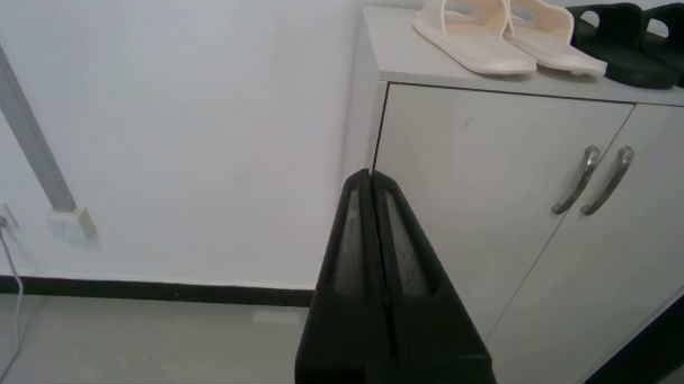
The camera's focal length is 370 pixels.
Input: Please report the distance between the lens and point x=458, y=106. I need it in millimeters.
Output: Around 379 millimeters.
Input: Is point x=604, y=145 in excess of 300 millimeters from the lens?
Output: yes
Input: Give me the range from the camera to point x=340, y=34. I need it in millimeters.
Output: Looks like 631 millimeters.
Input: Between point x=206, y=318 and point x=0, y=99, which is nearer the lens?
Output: Point x=0, y=99 is nearer the lens.
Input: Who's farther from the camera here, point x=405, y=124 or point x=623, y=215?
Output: Point x=623, y=215 is farther.
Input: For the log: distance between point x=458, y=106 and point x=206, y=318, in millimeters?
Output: The distance is about 902 millimeters.
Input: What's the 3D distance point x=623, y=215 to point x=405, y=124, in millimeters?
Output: About 349 millimeters.
